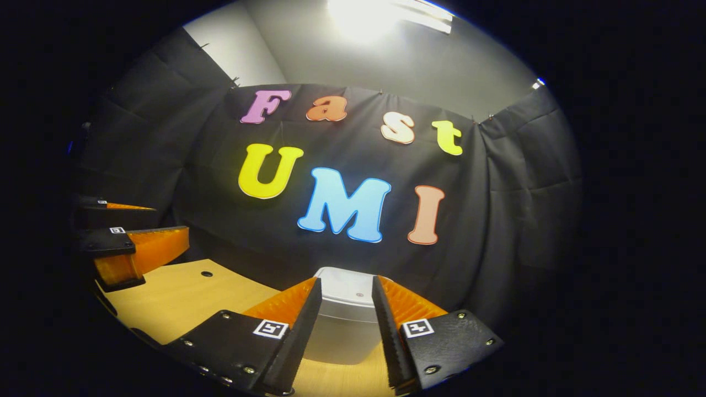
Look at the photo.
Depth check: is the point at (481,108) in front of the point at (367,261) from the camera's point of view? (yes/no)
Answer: No.
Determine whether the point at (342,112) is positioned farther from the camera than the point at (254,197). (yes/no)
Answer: Yes.
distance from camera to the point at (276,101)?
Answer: About 76.5 cm.
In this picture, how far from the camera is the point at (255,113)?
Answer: About 74.2 cm.
